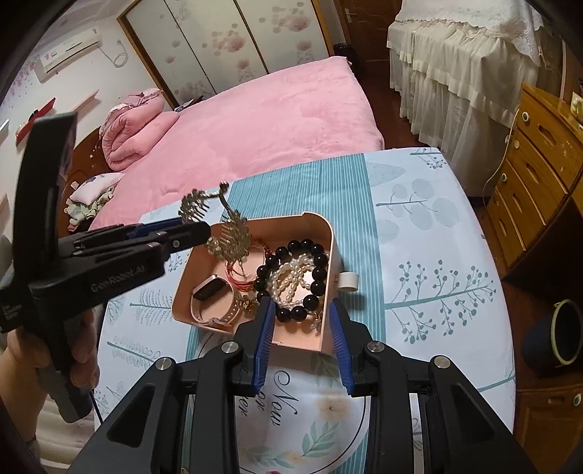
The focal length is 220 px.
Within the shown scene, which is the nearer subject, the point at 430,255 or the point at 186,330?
the point at 430,255

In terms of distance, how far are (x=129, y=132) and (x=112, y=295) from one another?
190.9 centimetres

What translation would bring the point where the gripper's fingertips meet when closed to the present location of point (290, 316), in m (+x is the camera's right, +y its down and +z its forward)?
(-0.012, 0.027, 0.081)

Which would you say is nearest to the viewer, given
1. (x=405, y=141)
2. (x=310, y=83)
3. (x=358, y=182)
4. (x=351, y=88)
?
(x=358, y=182)

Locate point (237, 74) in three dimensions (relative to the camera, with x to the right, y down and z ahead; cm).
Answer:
(-72.1, -200.9, 188.0)

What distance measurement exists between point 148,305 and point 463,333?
429mm

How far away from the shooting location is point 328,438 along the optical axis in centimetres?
15.1

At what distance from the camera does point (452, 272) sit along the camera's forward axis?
0.195m

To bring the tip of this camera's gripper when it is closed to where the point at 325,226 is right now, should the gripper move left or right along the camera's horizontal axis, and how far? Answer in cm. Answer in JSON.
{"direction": "right", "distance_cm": 2.3}

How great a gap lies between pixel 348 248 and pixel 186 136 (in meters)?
1.292

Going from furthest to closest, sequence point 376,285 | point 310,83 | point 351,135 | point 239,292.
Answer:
point 310,83, point 351,135, point 239,292, point 376,285

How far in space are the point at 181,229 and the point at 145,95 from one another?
207.5 cm

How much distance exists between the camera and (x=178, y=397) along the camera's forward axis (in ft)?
0.177

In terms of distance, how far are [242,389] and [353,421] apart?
0.157 meters

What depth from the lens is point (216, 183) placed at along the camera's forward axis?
64.2cm

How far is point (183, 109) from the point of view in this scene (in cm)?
167.8

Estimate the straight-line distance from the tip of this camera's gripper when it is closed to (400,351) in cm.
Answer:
11.5

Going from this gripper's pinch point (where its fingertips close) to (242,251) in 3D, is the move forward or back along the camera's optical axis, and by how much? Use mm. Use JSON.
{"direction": "forward", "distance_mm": 50}

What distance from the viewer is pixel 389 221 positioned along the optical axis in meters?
0.249

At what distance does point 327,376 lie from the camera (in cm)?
18.4

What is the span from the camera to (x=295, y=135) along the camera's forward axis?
64.4 centimetres

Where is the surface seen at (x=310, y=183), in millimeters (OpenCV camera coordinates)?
(13, -99, 320)

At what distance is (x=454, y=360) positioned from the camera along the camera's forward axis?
15.3cm

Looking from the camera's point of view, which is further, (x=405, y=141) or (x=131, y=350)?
(x=405, y=141)

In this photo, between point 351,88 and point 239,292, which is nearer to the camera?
point 239,292

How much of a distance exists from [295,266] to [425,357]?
16.6cm

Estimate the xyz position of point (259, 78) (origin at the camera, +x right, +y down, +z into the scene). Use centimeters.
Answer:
(-33.5, -137.9, 137.7)
